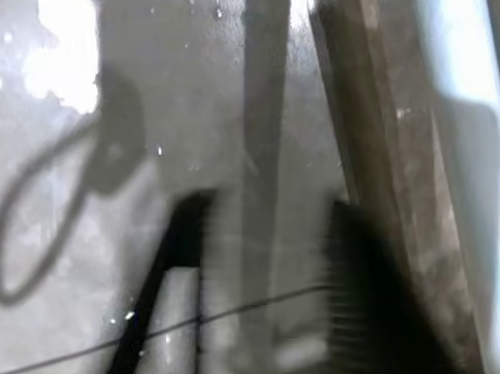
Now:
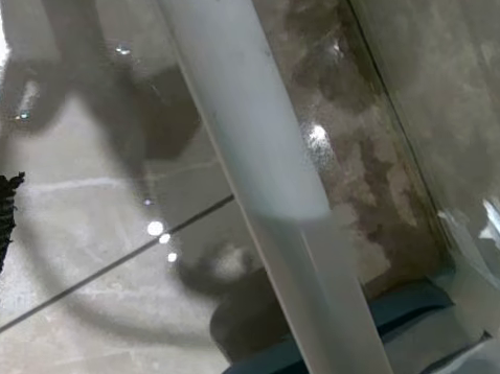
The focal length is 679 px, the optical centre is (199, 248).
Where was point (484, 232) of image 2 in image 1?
out of view
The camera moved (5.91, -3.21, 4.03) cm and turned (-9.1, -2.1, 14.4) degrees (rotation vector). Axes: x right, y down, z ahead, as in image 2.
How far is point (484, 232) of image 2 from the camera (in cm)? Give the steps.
Match in image 1: out of view, so can't triangulate
Depth ≈ 19.1 cm
